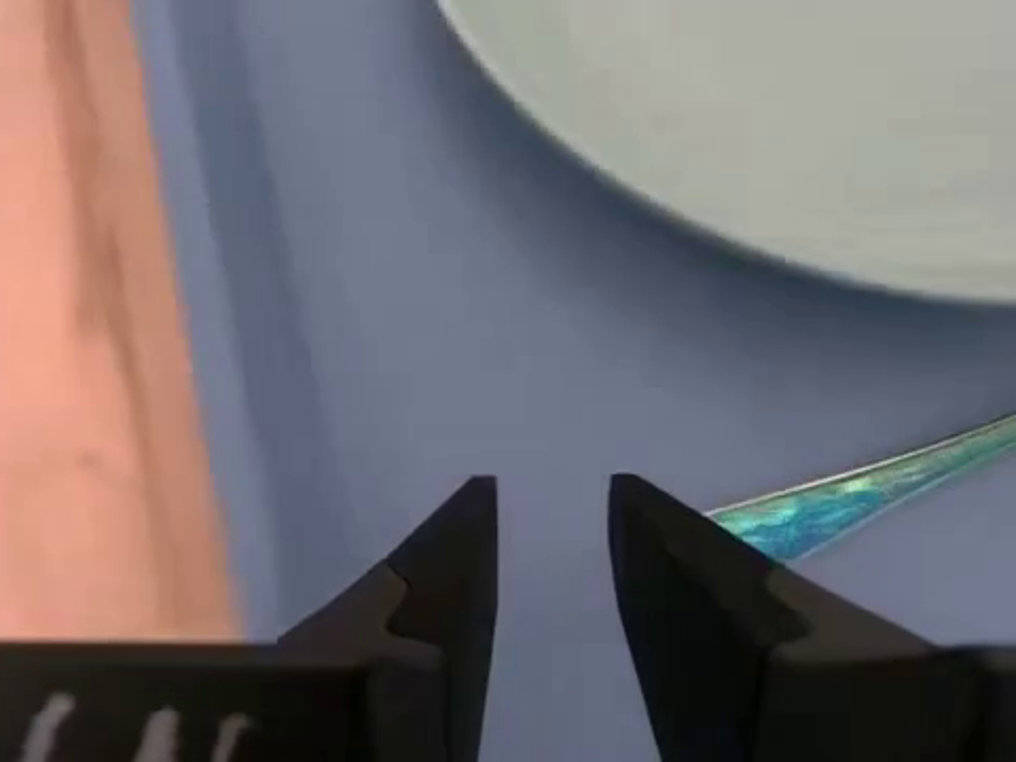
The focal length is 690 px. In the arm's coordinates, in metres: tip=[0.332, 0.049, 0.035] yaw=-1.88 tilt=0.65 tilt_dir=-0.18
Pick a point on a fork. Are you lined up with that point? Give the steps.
Fork: pixel (799, 519)
Spot straight below the gripper: (551, 521)
Error right in the picture ≈ 0.052 m
Error up in the picture ≈ 0.001 m
Picture right, in the arm's axes = (cos(yaw), sin(yaw)) = (cos(-1.88), sin(-1.88)) = (-0.304, -0.953)
Picture up, in the arm's axes = (-sin(yaw), cos(yaw)) = (0.953, -0.304)
Move = error right × picture right + error up × picture up = 0.052 × (-0.304, -0.953) + 0.001 × (0.953, -0.304) = (-0.015, -0.050) m
Goal = tip + move = (0.332, 0.049) + (-0.015, -0.050) = (0.317, -0.001) m
Length of the move = √((-0.015)² + (-0.050)²) = 0.052 m
Lined up (within 0.02 m)? 0.052 ≥ 0.02, so no
